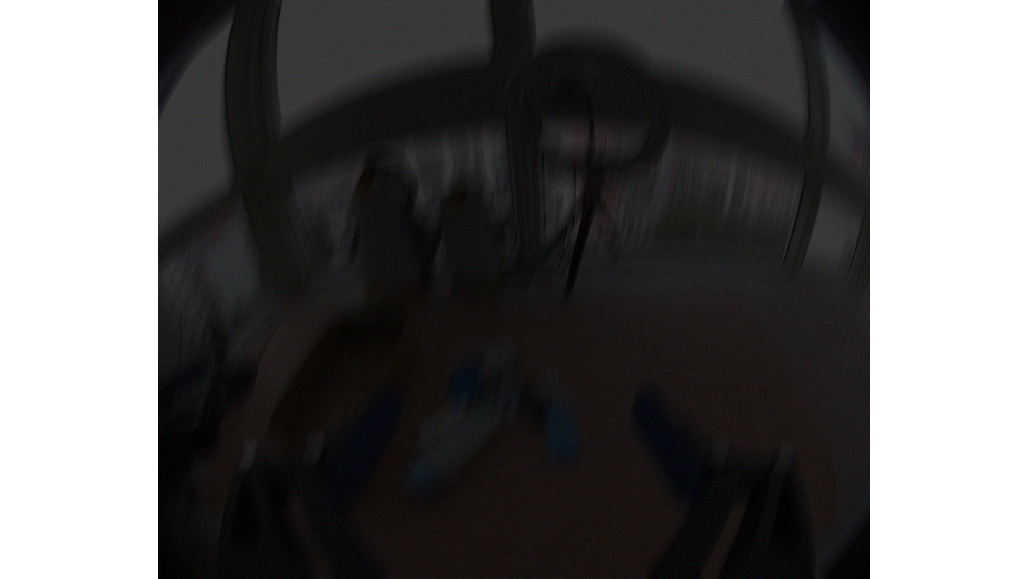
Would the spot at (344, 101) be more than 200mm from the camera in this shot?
yes
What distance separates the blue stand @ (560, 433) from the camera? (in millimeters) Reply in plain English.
304mm or so.
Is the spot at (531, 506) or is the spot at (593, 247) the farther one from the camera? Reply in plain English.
That's the spot at (593, 247).
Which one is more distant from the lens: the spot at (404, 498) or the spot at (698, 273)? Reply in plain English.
It would be the spot at (698, 273).
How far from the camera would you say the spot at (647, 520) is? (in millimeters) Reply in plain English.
203mm.
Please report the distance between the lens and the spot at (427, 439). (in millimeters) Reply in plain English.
Looks like 299mm.
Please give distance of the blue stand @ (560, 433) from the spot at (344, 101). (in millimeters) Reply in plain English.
Straight line: 712mm.
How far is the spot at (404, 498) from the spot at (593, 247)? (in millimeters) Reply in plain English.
That's roughly 623mm.
